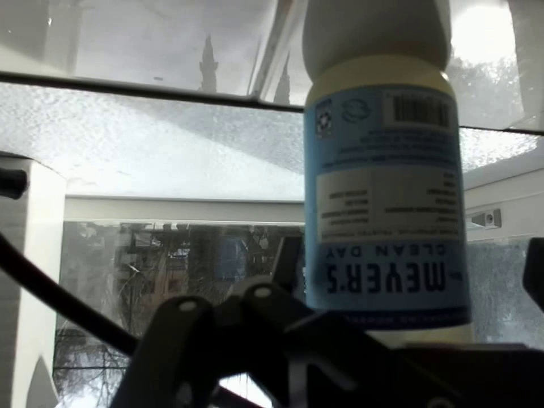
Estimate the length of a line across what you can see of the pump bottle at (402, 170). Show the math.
Actual size: about 6.0 cm
Opposite edges: (304, 172), (462, 170)
Apparent size = sqrt((462 - 304)^2 + (172 - 170)^2) = 158 px
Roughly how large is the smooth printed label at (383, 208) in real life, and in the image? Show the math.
Actual size: about 8.4 cm
Opposite edges: (379, 86), (388, 328)
Apparent size = sqrt((388 - 379)^2 + (328 - 86)^2) = 242 px
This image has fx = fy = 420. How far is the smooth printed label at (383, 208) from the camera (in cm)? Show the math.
Distance from the camera = focal length * actual size / apparent size = 420 * 8.4 / 242 = 14.6 cm
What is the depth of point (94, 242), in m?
0.470
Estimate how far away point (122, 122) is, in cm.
22.2
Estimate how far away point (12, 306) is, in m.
0.267
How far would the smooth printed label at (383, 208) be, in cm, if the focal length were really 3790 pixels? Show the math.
Distance from the camera = focal length * actual size / apparent size = 3790 * 8.4 / 242 = 131.6 cm
